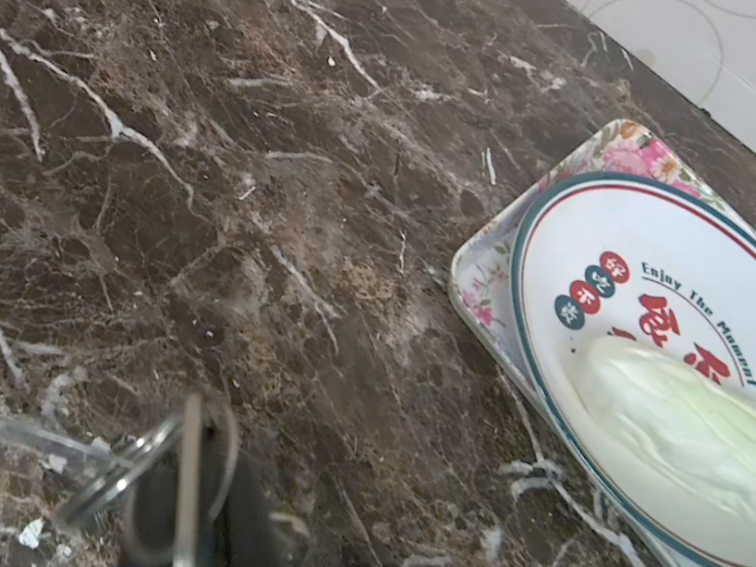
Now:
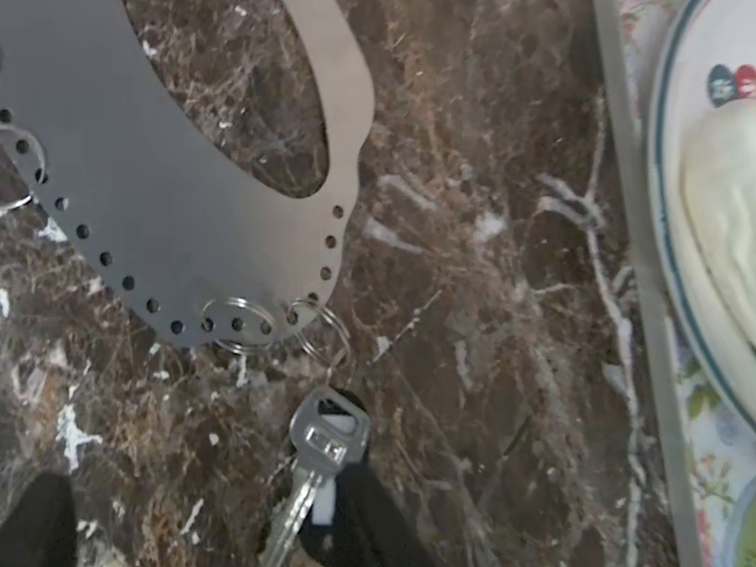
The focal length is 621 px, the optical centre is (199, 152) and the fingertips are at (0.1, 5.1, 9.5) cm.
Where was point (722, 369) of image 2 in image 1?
[699, 546]
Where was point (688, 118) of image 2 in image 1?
[561, 350]
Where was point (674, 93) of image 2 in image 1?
[538, 343]
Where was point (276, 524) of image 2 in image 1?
out of view
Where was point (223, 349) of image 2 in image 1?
out of view
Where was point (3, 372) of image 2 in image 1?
out of view
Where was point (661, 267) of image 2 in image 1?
[612, 486]
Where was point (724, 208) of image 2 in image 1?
[623, 428]
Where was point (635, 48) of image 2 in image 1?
[499, 323]
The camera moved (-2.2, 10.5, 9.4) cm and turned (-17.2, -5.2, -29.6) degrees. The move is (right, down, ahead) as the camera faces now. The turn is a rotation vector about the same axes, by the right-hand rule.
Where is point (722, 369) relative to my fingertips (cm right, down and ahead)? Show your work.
Match in image 1: (699, 546)
Lens distortion: small, but non-square pixels can throw off triangulation
Estimated depth: about 21.3 cm
Right of the camera: about 18.0 cm
Down from the camera: about 6.9 cm
Offset = (right, down, depth) - fingertips = (18.0, 6.9, 21.3) - (0.1, 5.1, 9.5) = (17.9, 1.8, 11.8) cm
If I closed now, would that point be between the fingertips? no
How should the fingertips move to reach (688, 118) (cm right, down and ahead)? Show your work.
Match in image 1: (561, 350)
Lens distortion: small
With the camera's turn undone = (561, 350) rotated by (17.2, 5.2, 29.6) degrees = (505, 328)
Shift in y = 328 - 118 = 210 px
Pixels from centre = 328 - 152 = 176 px
Depth = (focal length * move down - pixels from centre * move ahead) / shift = (621 * 10.5 - 176 * 9.4) / 210 = (6520.5 - 1654.4) / 210 = 4866.1 / 210 = 23.2 cm
Right of the camera = (x - centre x) * depth / focal length = (688 - 199) * 23.2 / 621 = 18.3 cm
Down from the camera = (y - centre y) * depth / focal length = (118 - 152) * 23.2 / 621 = -1.3 cm
Offset = (right, down, depth) - fingertips = (18.3, -1.3, 23.2) - (0.1, 5.1, 9.5) = (18.2, -6.4, 13.7) cm
If I closed now, would that point be between the fingertips? no
